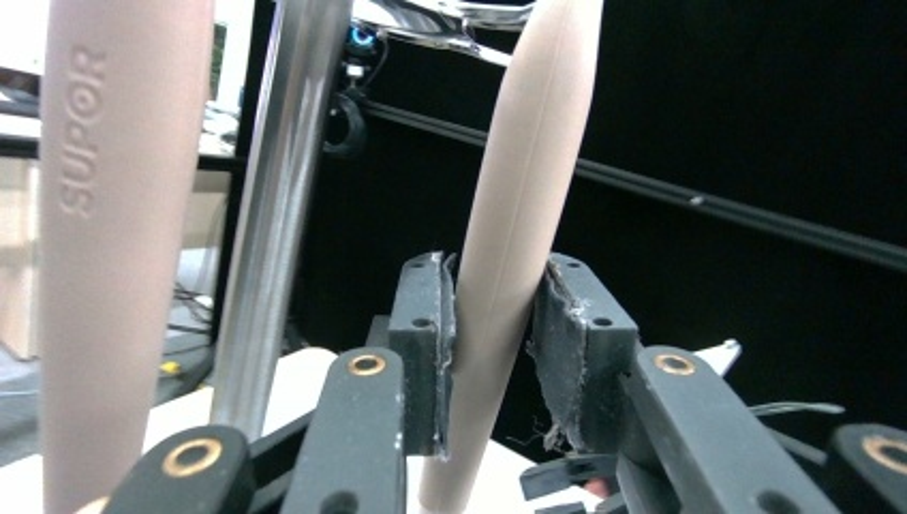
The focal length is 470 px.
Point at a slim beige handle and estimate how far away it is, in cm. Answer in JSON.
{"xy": [548, 78], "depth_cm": 8.3}
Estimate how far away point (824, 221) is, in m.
0.949
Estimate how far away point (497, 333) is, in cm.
9.5
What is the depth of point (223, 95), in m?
2.022
